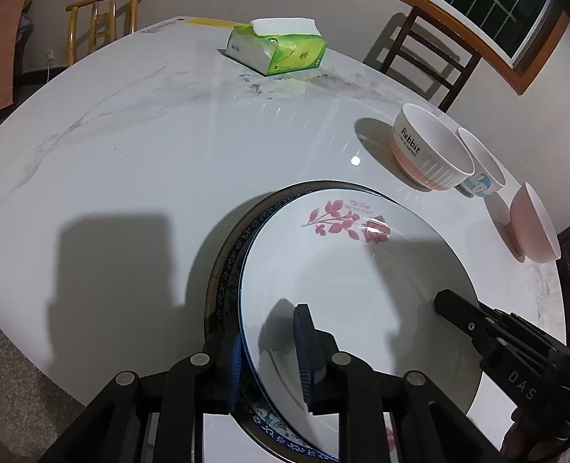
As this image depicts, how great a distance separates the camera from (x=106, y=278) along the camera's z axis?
13.2 cm

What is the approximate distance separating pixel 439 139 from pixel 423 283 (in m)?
0.23

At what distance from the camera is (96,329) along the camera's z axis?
0.374ft

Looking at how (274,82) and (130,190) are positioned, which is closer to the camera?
(130,190)

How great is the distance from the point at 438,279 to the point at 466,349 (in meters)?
0.06

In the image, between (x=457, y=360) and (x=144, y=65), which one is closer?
(x=457, y=360)

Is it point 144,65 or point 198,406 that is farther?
point 144,65

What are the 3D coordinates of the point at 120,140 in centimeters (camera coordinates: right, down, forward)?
(-15.4, -9.0, 19.0)

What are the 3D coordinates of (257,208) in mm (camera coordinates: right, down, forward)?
(-17, -14, 153)

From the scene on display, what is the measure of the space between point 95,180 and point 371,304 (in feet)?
0.78

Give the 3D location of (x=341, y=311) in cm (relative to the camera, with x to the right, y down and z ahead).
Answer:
(3.6, 5.0, 14.9)

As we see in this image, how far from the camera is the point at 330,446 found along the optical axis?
0.07 metres

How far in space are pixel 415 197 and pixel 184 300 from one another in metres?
0.26

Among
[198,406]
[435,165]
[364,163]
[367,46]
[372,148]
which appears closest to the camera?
[198,406]

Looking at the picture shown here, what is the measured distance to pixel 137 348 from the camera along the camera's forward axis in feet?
0.39

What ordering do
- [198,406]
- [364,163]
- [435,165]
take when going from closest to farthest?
[198,406] < [435,165] < [364,163]

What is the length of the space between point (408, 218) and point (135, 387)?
0.635 ft

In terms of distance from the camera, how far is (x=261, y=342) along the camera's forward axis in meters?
0.10

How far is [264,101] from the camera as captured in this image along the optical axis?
0.886ft

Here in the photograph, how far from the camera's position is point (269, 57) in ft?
0.93

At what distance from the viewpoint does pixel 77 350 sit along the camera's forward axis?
0.10 metres

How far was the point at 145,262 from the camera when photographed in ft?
0.48

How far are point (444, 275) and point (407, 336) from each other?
0.06m
